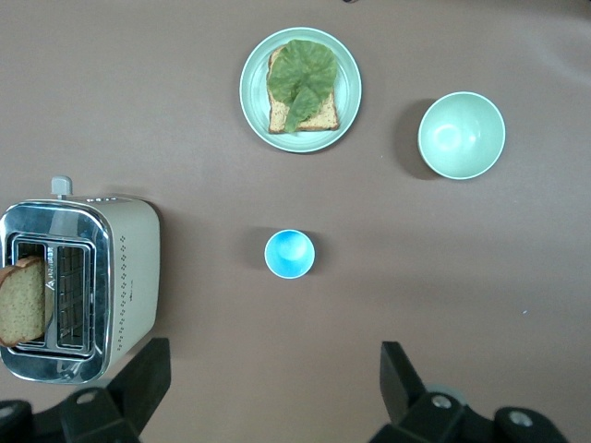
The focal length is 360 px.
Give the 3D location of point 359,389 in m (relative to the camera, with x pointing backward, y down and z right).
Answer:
(-0.663, 0.306, 0.114)

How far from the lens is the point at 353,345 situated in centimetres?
65.4

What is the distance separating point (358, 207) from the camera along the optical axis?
625 mm

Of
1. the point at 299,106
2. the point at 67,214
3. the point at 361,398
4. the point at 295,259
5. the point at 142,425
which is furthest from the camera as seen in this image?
the point at 361,398

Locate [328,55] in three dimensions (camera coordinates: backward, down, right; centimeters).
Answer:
(-57.1, -27.2, 4.8)

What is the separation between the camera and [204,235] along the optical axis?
636mm

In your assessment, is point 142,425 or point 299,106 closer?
point 142,425

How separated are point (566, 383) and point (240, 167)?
0.71 meters

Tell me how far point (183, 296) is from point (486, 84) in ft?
2.11

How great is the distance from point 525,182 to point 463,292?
219 mm

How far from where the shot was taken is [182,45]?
1.967 ft

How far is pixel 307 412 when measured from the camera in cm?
67.0

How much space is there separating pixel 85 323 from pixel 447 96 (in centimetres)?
62.1

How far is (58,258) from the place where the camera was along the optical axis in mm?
464

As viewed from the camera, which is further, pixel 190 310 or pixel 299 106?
pixel 190 310

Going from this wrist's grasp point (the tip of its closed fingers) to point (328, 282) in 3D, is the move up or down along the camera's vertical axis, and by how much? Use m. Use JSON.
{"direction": "down", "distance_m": 0.041}

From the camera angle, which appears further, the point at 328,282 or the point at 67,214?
the point at 328,282

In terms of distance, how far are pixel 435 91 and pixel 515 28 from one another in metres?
0.16

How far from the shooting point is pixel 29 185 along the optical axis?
63.1 cm

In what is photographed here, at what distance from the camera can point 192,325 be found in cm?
65.6

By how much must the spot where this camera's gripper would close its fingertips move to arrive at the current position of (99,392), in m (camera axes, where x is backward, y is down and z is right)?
(0.056, -0.011, -0.051)

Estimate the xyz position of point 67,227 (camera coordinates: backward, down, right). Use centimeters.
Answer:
(-45.2, 0.3, -29.4)

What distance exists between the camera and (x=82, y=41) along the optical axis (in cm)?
60.2

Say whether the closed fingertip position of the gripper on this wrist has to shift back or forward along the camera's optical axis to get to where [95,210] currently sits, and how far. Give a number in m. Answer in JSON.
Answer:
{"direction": "forward", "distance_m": 0.298}

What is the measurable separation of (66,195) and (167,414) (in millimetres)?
447

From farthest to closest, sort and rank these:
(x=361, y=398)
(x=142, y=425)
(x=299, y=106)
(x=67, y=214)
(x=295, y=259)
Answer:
(x=361, y=398) > (x=295, y=259) > (x=299, y=106) > (x=67, y=214) > (x=142, y=425)

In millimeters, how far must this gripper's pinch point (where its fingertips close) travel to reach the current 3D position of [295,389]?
557
